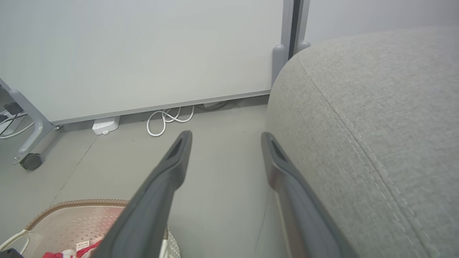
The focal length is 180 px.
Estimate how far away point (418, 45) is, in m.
0.19
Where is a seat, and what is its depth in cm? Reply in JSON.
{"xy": [376, 108], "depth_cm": 14.4}
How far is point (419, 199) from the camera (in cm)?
9.5
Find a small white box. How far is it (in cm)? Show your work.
Location: (105, 125)
Endpoints: (92, 127), (118, 124)
Apparent size = √((118 - 92)² + (127 - 124)²) = 26 px
Real size ≈ 10.3 cm
Distance from the camera = focal length · real size / apparent size = 180 · 10.3 / 26 = 71.3 cm
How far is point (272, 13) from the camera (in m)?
0.49
